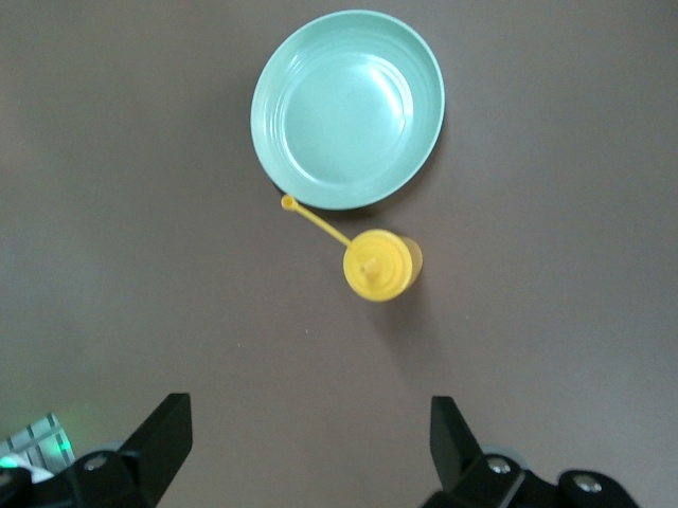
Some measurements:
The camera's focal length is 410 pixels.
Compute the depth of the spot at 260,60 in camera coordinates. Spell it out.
eighteen inches

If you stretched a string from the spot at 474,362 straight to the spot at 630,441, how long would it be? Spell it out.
six inches

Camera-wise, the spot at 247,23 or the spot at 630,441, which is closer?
the spot at 630,441

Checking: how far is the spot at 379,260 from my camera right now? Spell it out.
eleven inches

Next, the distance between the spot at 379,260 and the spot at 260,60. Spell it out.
twelve inches

